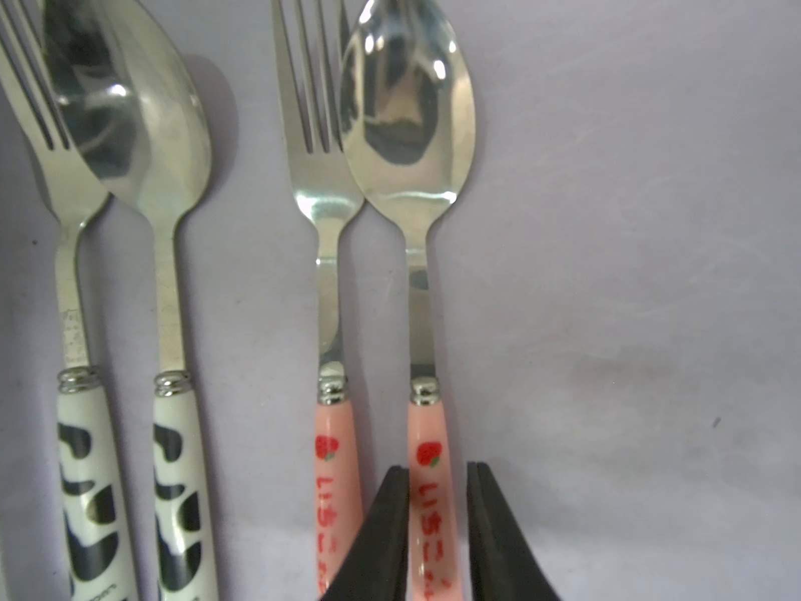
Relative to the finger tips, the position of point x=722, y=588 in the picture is lower.
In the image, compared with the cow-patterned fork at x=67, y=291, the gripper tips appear lower.
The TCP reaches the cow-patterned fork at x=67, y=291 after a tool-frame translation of 4 in to the left, 2 in up and 1 in forward.
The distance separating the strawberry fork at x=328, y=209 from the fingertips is 3 in.
